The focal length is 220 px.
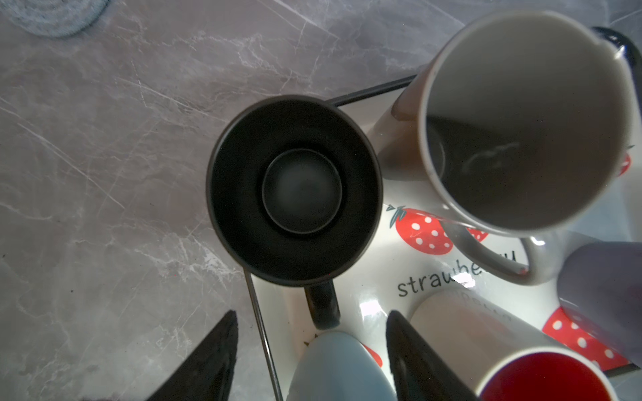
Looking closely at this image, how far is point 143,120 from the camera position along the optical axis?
20.1cm

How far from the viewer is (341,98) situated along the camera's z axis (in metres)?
0.197

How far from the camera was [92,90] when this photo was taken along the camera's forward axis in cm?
20.1

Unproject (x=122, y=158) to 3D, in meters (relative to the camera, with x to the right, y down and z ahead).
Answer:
(-0.171, -0.032, 0.202)

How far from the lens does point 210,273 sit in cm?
20.3

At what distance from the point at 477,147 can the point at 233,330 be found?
17.7 cm

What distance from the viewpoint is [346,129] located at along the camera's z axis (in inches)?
4.24

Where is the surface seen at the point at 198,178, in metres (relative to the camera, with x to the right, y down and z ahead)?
(-0.103, -0.015, 0.202)

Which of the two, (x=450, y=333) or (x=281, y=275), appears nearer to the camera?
(x=281, y=275)

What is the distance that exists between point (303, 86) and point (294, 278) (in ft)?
0.523

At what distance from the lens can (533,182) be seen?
0.359ft

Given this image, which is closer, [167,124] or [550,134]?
[550,134]

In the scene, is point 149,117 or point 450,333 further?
point 149,117

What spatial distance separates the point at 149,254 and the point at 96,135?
11.1cm

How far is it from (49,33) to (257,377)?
33.9cm

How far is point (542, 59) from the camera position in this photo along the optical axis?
96mm

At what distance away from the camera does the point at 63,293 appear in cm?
20.3

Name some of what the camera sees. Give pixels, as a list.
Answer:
- black mug [295, 190]
